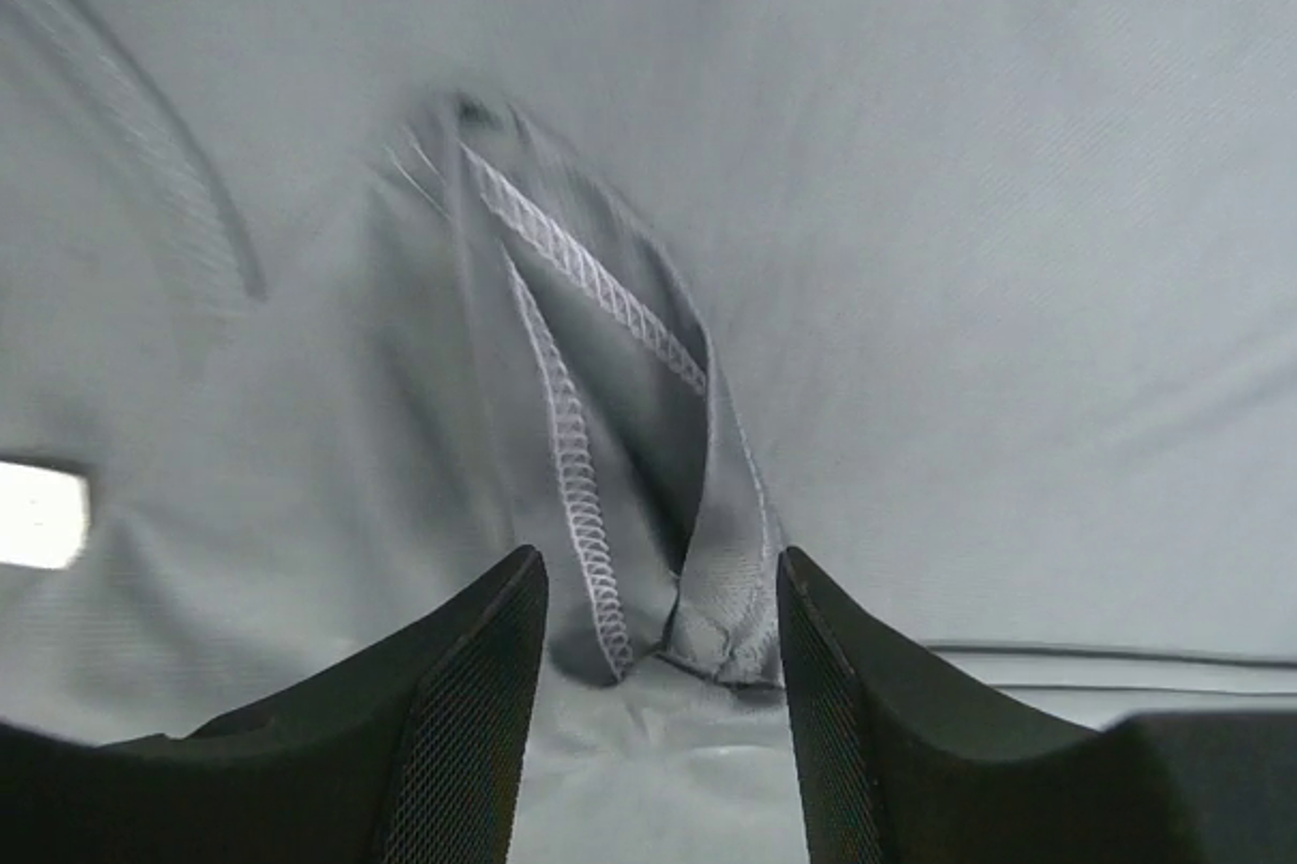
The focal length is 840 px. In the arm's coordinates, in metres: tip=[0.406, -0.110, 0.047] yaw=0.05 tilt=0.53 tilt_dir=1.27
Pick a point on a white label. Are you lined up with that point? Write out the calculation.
White label: pixel (46, 504)
Spot straight below the gripper: (635, 506)
Error right in the image ~ -0.109 m
Error up in the image ~ 0.009 m
Image right, in the arm's axes = (cos(yaw), sin(yaw)) = (cos(0.05), sin(0.05)) = (0.999, 0.050)
Image up, in the arm's axes = (-sin(yaw), cos(yaw)) = (-0.050, 0.999)
Move = error right * image right + error up * image up = -0.109 * (0.999, 0.050) + 0.009 * (-0.050, 0.999) = (-0.109, 0.004) m
New position = tip + move = (0.406, -0.110) + (-0.109, 0.004) = (0.297, -0.106) m
Length of the move = sqrt((-0.109)**2 + 0.004**2) = 0.109 m
Lined up (within 0.02 m)? 0.109 >= 0.02, so no
